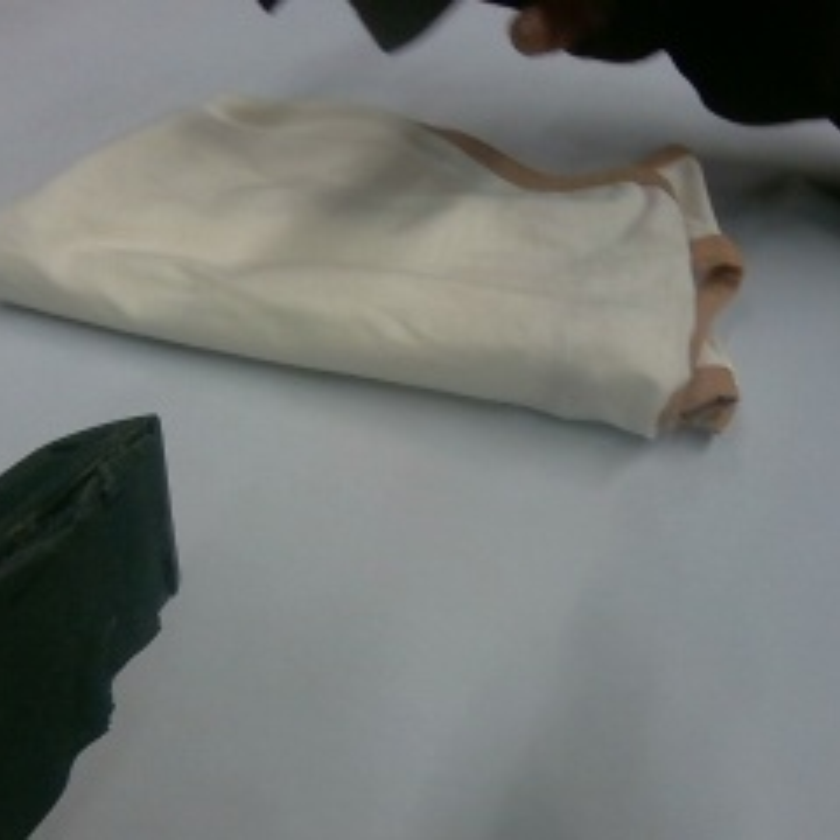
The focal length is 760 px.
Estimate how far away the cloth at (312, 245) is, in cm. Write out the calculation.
Real span ~ 22.9 cm
Edges: (13, 205), (731, 301)
Apparent span = sqrt((731 - 13)**2 + (301 - 205)**2) = 724 px
Depth = focal length * real span / apparent span = 760 * 22.9 / 724 = 24.0 cm
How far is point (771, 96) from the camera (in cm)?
28.7
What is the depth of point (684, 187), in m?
0.269
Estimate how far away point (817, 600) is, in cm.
19.1
